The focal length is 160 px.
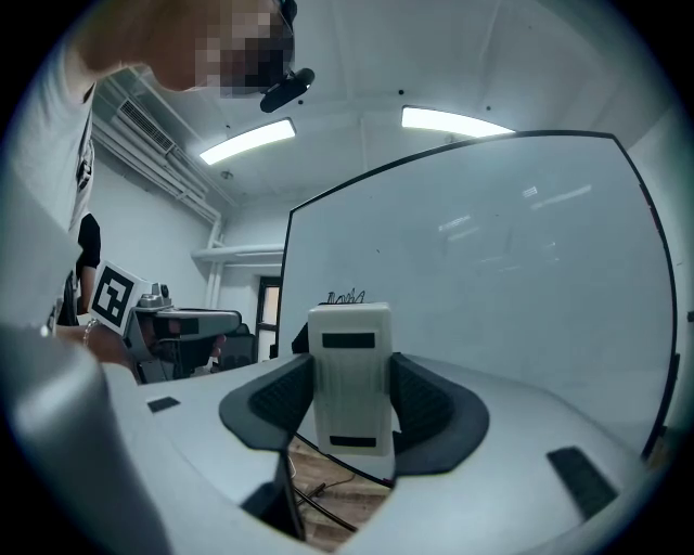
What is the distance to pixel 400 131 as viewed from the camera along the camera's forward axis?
1507 millimetres

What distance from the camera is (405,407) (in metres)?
0.07

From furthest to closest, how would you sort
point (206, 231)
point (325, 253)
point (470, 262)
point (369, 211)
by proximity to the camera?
point (206, 231) → point (325, 253) → point (369, 211) → point (470, 262)

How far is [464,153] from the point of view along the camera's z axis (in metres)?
0.30

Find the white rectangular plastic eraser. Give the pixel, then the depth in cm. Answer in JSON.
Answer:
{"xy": [350, 375], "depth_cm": 9.0}

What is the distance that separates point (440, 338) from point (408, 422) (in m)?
0.26

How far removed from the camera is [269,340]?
2501 millimetres

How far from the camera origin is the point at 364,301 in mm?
394

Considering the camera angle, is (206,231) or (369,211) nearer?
(369,211)

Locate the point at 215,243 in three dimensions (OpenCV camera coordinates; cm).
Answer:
(-226.9, -55.9, 224.3)

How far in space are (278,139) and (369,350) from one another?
1.90m

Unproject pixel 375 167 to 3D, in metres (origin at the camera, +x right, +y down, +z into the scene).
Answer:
(0.343, -1.555, 2.062)

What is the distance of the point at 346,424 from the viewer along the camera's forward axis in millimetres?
86

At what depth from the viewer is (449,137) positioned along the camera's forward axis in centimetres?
127.5

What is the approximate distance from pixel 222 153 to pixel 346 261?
202.1cm

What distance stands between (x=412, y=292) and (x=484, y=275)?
144 mm

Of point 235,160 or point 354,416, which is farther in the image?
point 235,160

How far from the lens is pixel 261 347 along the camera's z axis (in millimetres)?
2475
